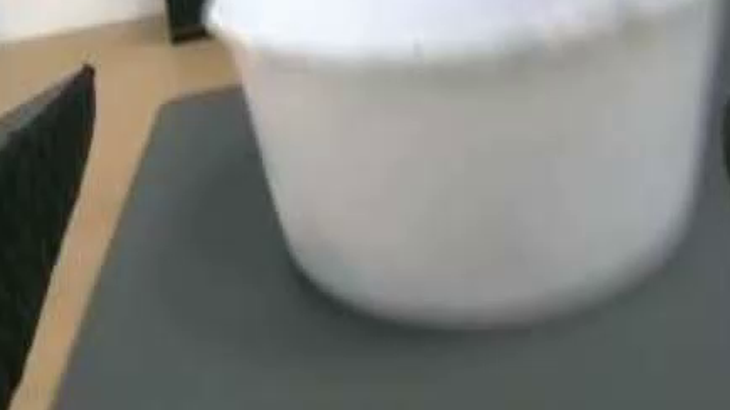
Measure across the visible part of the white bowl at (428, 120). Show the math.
Physical size ≈ 17.3 cm
Endpoints: (260, 148), (710, 75)
Size in the image = sqrt((710 - 260)^2 + (148 - 75)^2) = 456 px
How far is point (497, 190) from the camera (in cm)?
28.1
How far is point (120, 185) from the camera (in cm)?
48.6
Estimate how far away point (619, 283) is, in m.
0.312
